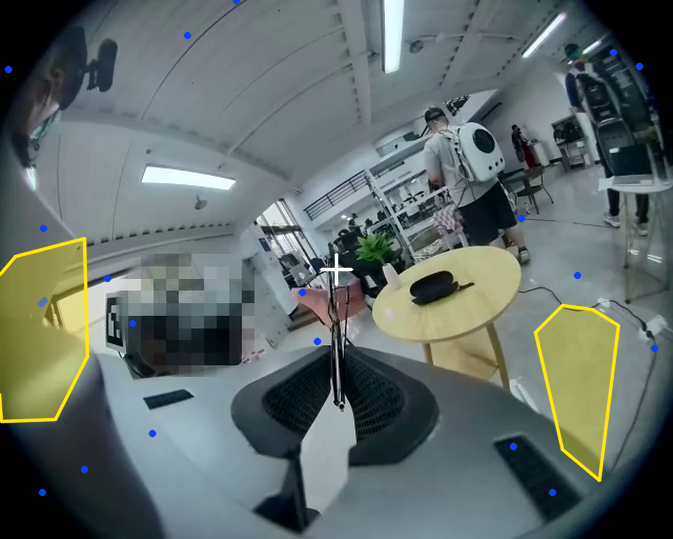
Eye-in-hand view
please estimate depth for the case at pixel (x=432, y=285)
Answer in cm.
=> 54.3
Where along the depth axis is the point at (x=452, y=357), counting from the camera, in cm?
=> 67.2
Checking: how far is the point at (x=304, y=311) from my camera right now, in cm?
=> 359.1
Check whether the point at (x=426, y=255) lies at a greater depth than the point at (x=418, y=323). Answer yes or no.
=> Yes.
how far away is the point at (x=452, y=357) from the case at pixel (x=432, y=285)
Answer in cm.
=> 49.4
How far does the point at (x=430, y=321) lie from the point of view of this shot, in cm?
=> 41.6
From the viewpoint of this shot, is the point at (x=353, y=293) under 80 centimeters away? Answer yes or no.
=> No.
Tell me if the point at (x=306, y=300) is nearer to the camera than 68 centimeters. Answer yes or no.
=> No.
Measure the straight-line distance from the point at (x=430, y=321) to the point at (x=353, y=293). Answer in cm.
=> 137.4
